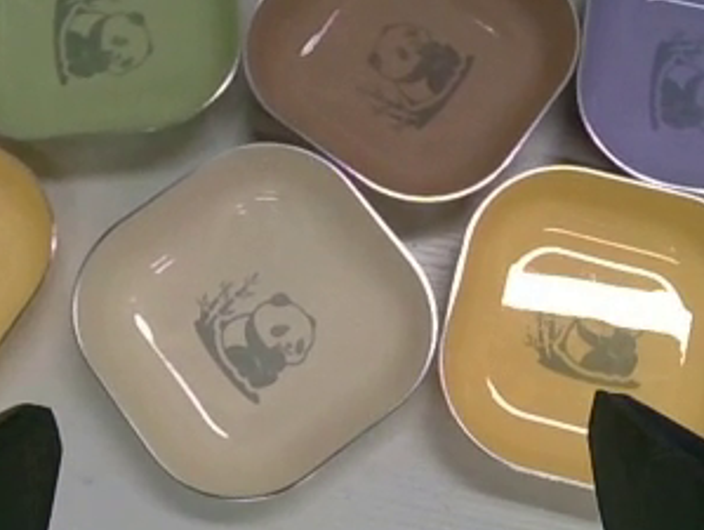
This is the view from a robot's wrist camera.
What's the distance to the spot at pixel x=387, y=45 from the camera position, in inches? roughly 19.0 in
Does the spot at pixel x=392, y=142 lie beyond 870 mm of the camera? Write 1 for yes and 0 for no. 0
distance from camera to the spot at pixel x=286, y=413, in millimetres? roughly 435 mm
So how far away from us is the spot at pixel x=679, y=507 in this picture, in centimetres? roughly 10.9 cm
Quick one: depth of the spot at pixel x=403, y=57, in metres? roughly 0.481 m
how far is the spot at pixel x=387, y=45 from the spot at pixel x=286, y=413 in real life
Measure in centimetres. roughly 19.4 cm
